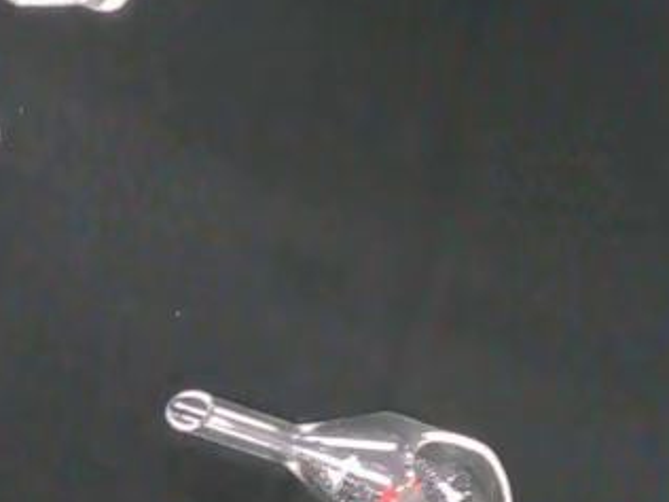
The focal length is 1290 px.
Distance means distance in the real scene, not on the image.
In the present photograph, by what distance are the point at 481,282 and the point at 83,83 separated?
5.74 inches

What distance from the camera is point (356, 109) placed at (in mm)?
431

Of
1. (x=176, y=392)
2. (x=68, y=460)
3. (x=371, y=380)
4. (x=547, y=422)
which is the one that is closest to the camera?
(x=68, y=460)

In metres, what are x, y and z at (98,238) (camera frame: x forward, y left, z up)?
(0.365, 0.067, 0.004)

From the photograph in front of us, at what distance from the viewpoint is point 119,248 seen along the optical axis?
36.7 centimetres

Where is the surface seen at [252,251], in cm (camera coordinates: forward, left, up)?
(39.1, 2.5, 0.0)

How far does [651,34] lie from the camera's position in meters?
0.519

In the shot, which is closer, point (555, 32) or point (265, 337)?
point (265, 337)

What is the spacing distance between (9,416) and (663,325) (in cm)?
23.9

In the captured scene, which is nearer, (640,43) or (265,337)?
(265,337)

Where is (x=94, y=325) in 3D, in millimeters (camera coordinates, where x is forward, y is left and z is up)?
(355, 67, -21)

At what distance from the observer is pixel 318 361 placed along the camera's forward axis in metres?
0.388

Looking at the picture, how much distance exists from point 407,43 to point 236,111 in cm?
7.9

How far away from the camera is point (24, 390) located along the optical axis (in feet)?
1.110

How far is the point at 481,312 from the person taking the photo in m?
0.426

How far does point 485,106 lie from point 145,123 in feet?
0.437

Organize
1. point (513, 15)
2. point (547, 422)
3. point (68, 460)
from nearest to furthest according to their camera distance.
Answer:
point (68, 460) < point (547, 422) < point (513, 15)

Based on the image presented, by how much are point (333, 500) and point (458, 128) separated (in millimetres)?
146

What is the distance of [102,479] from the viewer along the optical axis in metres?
0.341

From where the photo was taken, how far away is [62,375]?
34.5cm

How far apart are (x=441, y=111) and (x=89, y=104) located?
0.427 ft

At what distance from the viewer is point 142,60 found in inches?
15.54

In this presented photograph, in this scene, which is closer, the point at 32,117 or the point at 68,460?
the point at 68,460
